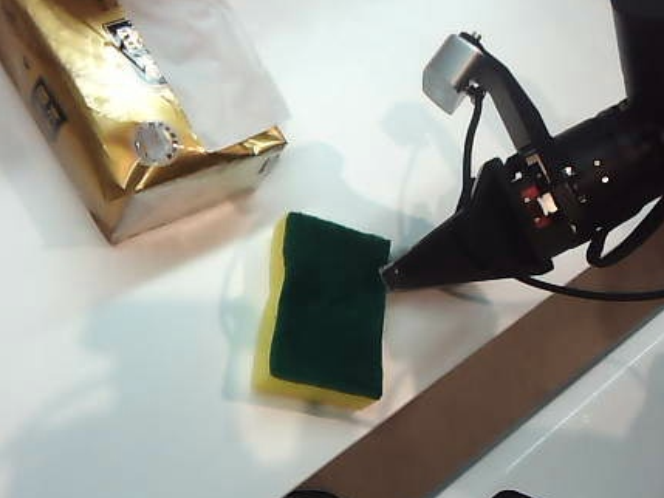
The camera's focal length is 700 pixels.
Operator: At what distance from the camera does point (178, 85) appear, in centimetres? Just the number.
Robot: 37.4
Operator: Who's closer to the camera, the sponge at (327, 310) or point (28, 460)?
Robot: point (28, 460)
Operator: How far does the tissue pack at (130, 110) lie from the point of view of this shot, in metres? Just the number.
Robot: 0.358
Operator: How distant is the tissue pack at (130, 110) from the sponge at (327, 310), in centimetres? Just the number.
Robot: 14.9
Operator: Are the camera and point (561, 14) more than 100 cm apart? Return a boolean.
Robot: False
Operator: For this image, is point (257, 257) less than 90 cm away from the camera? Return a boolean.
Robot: True
